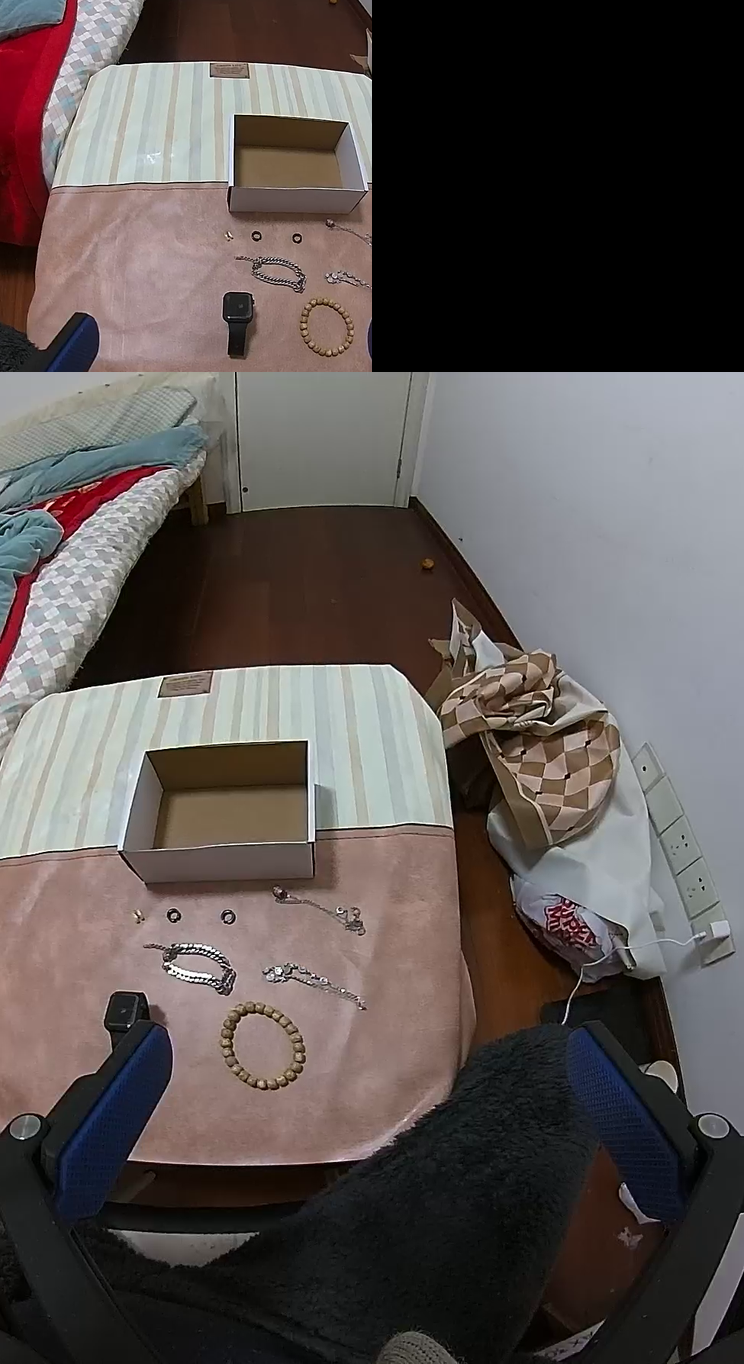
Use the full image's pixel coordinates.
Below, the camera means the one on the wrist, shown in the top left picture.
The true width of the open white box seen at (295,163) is 18.9cm.
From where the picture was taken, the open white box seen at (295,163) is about 50.1cm away.
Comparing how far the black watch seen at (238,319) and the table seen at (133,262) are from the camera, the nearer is the black watch.
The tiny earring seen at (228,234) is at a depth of 44.7cm.
